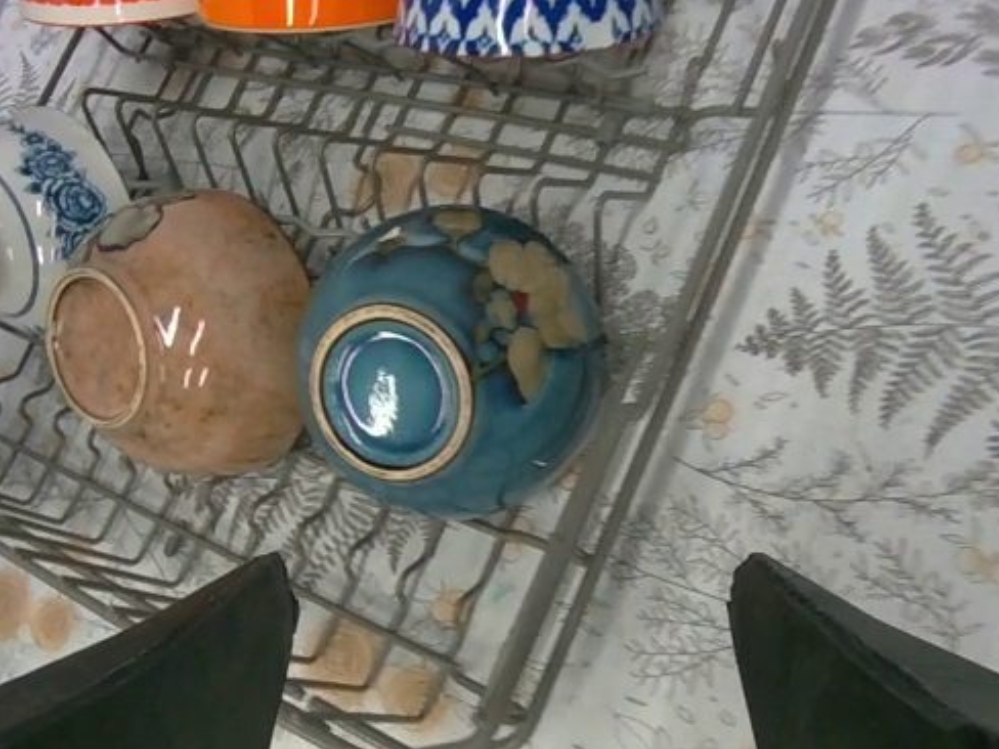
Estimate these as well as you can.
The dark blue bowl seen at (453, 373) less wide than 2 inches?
nope
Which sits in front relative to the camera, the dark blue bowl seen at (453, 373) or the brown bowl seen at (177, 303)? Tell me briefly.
The dark blue bowl is in front.
